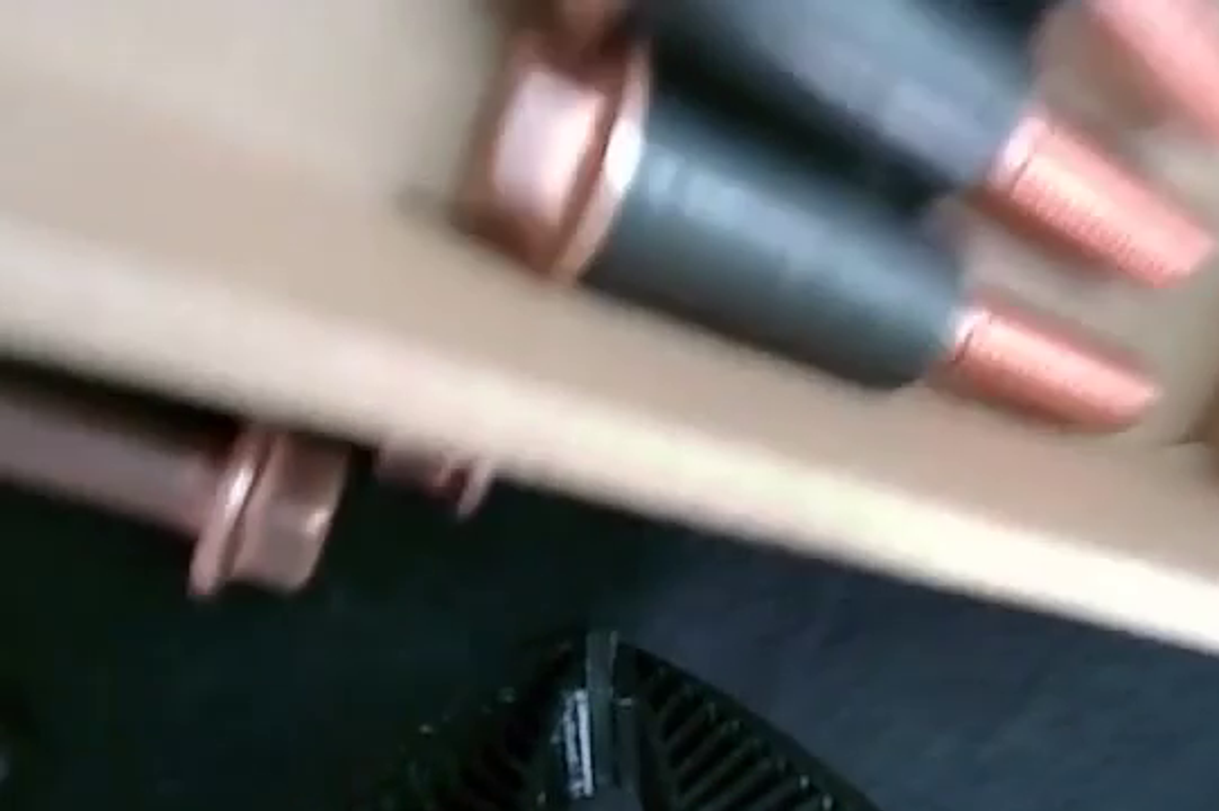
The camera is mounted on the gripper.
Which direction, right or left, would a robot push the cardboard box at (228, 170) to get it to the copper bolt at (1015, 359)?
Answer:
Right
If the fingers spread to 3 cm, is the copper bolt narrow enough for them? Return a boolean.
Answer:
True
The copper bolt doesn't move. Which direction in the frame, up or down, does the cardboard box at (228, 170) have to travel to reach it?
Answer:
Down
